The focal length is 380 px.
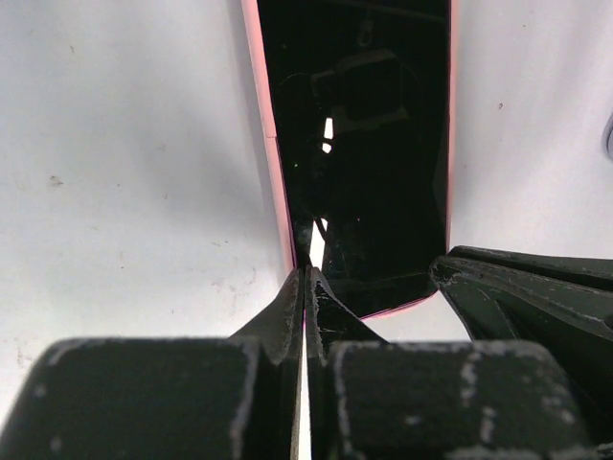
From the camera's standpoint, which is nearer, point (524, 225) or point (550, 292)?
point (550, 292)

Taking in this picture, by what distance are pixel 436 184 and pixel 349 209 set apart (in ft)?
0.128

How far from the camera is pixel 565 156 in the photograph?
0.621 feet

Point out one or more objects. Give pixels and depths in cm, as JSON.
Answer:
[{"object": "thin salmon-pink shell case", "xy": [277, 182], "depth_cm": 14.2}, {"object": "glossy black slab phone", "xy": [384, 172], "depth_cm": 14.7}]

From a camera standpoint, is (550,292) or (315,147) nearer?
(550,292)

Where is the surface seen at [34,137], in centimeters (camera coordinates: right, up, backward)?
(-8.7, 2.8, -11.8)

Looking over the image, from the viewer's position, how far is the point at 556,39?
16.3 cm

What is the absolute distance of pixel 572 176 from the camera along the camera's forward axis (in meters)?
0.196

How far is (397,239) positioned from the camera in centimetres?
15.9

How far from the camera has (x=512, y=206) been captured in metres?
0.190

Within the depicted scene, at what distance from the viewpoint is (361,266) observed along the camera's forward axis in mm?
159

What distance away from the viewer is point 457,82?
0.512 feet

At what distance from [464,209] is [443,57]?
0.073 metres

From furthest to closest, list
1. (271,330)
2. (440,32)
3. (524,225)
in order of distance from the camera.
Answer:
(524,225) → (440,32) → (271,330)

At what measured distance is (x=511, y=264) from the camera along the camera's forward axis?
139 mm

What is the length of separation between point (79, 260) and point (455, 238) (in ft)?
0.541

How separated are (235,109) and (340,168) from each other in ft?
0.143

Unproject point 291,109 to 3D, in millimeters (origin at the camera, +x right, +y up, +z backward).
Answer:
(-6, 41, -130)
